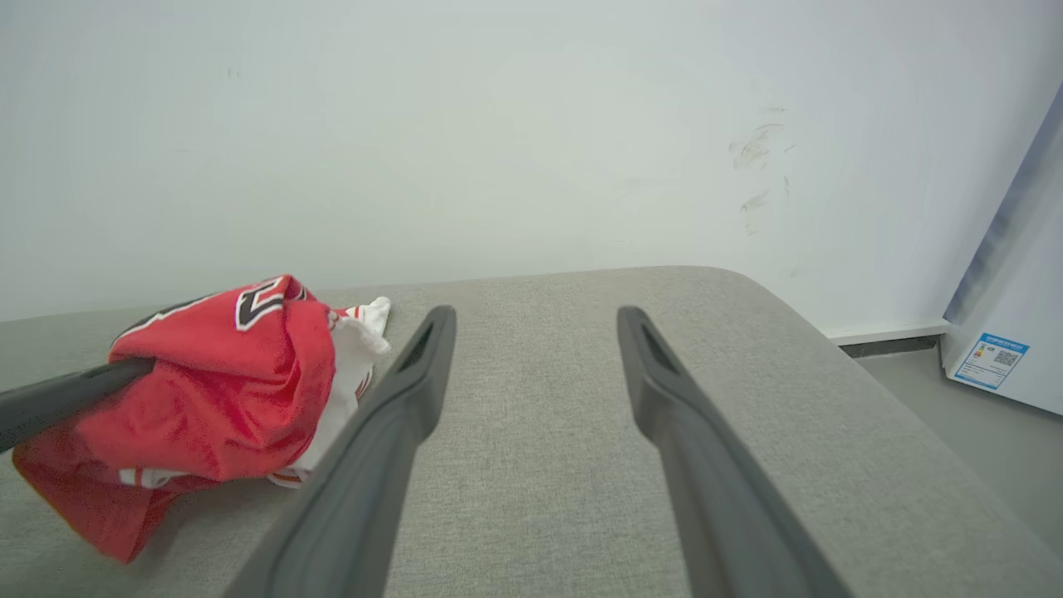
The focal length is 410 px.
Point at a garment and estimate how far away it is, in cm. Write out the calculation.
Position in the image: (232, 374)
Endpoints: (168, 309), (244, 478)
Size in pixels = √((244 − 168)² + (478 − 309)²) = 185 px
True size ≈ 9.9 cm
Distance from the camera = focal length × true size / size in pixels = 410 × 9.9 / 185 = 21.9 cm
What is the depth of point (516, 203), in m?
0.63
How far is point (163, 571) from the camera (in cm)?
21.1
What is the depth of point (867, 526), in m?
0.23
